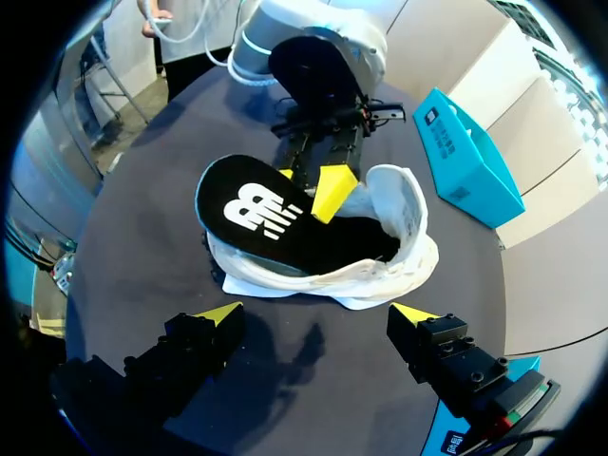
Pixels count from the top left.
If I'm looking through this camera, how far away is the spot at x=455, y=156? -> 13.5 in from the camera.
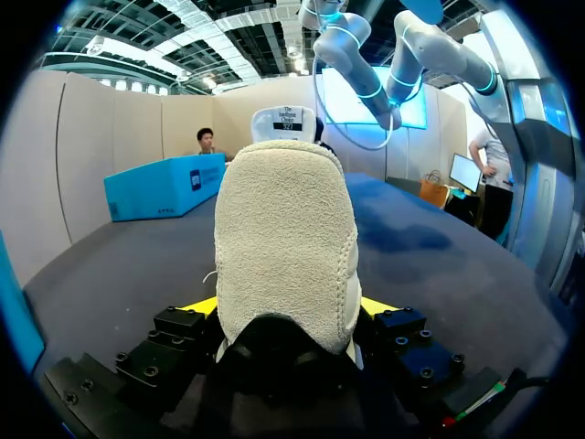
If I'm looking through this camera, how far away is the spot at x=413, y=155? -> 69.2 in from the camera.
